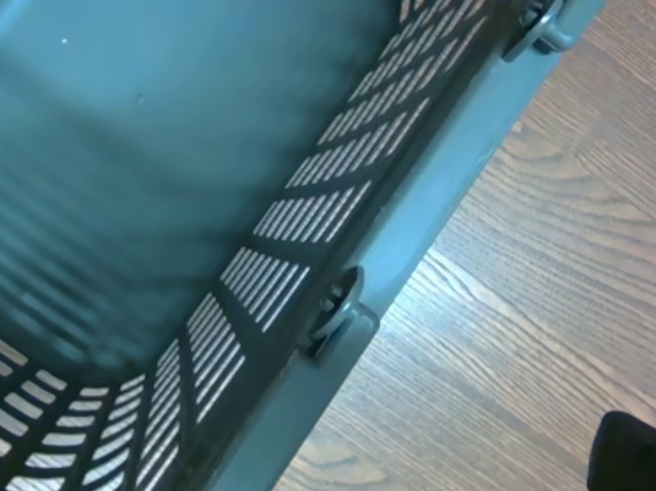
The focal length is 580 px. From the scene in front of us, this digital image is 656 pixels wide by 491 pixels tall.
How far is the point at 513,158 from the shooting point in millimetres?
465

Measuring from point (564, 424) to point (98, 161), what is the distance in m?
0.411

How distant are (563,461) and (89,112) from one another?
450 millimetres

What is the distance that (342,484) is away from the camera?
434 millimetres

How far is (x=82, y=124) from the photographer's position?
397 millimetres

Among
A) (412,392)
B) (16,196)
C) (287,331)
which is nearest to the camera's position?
(287,331)

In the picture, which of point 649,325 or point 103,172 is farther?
point 649,325

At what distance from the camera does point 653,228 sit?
1.601ft

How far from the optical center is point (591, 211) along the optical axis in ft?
1.567

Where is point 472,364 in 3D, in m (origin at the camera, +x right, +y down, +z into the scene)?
(0.111, 0.092, 0.455)

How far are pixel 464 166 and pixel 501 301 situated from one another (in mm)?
300

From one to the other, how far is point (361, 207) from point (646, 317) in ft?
1.264

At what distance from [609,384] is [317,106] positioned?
0.320 m

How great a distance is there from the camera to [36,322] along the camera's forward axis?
1.278ft

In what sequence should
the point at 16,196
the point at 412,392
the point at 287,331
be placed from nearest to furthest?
1. the point at 287,331
2. the point at 16,196
3. the point at 412,392

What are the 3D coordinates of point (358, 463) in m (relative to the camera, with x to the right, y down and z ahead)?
(0.022, 0.164, 0.437)

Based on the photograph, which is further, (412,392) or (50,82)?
(412,392)

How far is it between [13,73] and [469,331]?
1.273 ft

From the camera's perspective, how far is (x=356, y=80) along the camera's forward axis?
43.2cm

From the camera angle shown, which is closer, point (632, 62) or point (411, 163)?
point (411, 163)

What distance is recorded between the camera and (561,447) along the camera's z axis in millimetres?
468

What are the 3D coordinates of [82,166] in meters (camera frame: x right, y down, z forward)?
(-0.176, -0.056, 0.397)

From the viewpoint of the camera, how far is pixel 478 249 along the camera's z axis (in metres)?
0.458
